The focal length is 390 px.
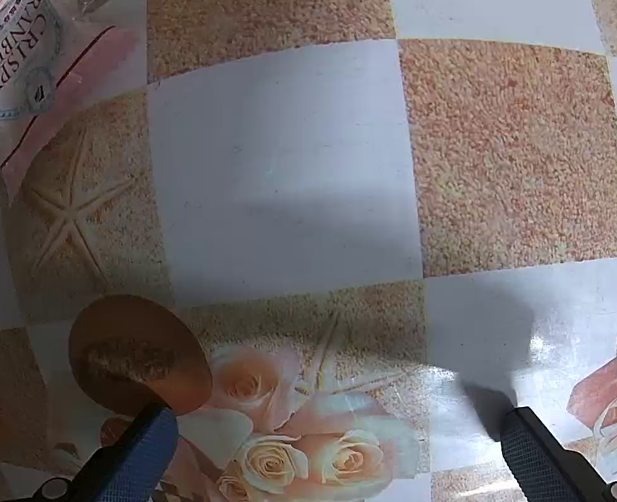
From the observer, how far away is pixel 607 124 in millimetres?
80

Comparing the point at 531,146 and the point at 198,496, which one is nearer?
the point at 531,146

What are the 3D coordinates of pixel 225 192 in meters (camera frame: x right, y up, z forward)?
(-0.020, 0.014, 0.093)

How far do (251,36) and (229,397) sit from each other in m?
0.097

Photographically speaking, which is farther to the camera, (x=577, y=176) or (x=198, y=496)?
(x=198, y=496)

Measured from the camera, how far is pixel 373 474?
107mm

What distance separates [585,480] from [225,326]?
0.314 ft

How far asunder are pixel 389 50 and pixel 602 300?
0.091 metres

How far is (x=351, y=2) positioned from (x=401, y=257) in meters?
0.065

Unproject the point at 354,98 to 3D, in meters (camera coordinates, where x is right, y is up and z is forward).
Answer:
(0.010, 0.036, 0.086)

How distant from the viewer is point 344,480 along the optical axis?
0.356 ft

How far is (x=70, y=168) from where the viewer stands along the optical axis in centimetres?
9.4

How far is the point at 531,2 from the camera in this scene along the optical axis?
75mm

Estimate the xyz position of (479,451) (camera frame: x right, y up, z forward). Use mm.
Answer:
(54, -63, 103)

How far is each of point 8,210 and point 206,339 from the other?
80 mm

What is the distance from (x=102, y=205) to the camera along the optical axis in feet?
0.315

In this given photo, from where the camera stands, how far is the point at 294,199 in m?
0.092

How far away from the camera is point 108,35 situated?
0.280ft

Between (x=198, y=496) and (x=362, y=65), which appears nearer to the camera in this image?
(x=362, y=65)

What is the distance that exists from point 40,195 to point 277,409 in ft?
0.315

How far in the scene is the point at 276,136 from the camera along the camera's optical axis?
0.293 ft
